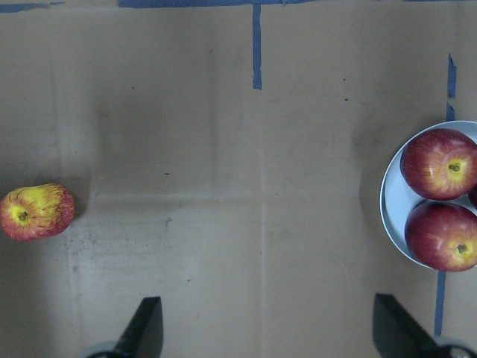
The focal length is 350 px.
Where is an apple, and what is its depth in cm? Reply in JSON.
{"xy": [39, 212], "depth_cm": 37.8}
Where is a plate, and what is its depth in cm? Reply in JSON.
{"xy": [399, 198], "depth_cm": 42.6}
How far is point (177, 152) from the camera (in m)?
0.43
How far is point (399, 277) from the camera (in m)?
0.45
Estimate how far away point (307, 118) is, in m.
0.42
